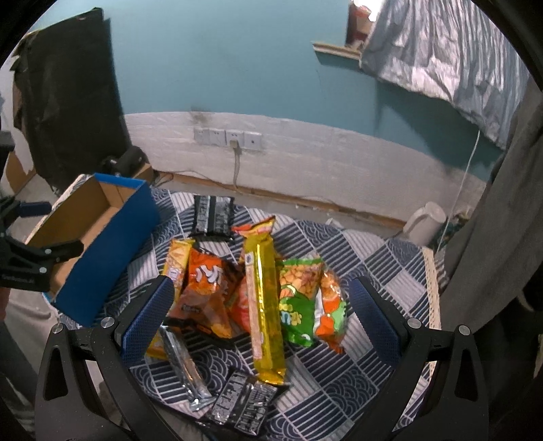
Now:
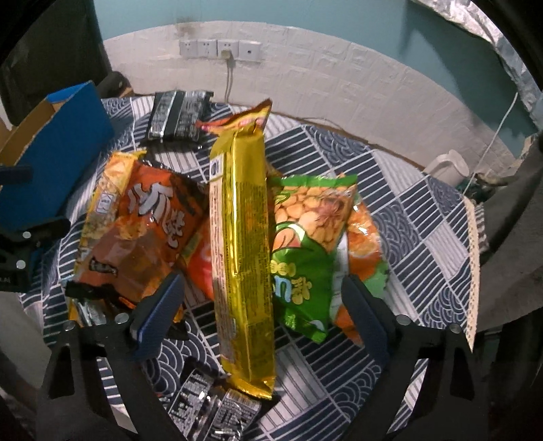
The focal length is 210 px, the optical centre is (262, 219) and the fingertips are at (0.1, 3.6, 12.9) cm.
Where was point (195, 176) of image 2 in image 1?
[229, 258]
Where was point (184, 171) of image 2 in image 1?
[221, 254]
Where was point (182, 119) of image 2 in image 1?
[217, 219]
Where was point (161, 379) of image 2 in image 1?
[211, 381]
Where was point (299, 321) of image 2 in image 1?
[296, 336]
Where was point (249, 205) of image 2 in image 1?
[267, 277]
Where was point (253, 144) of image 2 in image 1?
[267, 245]
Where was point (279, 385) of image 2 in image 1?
[287, 380]
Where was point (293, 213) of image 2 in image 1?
[289, 280]
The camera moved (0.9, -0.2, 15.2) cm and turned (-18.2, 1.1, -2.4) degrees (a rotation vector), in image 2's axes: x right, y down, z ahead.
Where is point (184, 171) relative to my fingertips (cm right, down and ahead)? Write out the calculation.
In image 1: (221, 254)
Lens distortion: too large to triangulate
Depth by eye ≈ 23.4 cm
Right of the camera ≈ -9.3 cm
Down from the camera ≈ -5.8 cm
From the fingertips = (right, down, depth) - fingertips = (-9.3, -5.8, 23.4) - (0.1, 3.6, 12.9) = (-9.4, -9.4, 10.5) cm
Is that point where the fingertips would close? no
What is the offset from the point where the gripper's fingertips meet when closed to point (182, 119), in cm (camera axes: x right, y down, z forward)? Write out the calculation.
In image 1: (217, 219)
Lens distortion: too large to triangulate
Depth by eye ≈ 22.8 cm
Right of the camera ≈ -10.1 cm
Down from the camera ≈ -12.6 cm
From the fingertips = (right, down, depth) - fingertips = (-10.1, -12.6, 22.8) - (0.1, 3.6, 12.9) = (-10.2, -16.2, 9.9) cm
Is that point where the fingertips would close? no
